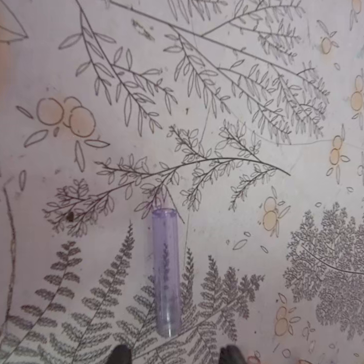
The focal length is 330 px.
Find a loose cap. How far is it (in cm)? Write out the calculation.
Position in the image: (165, 271)
Endpoints: (163, 207), (169, 338)
Apparent size = √((169 - 163)² + (338 - 207)²) = 131 px
Actual size ≈ 5.3 cm
Distance = focal length · actual size / apparent size = 330 · 5.3 / 131 = 13.4 cm
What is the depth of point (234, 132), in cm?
14.9
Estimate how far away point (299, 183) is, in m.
0.18
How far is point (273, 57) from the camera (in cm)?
15.8
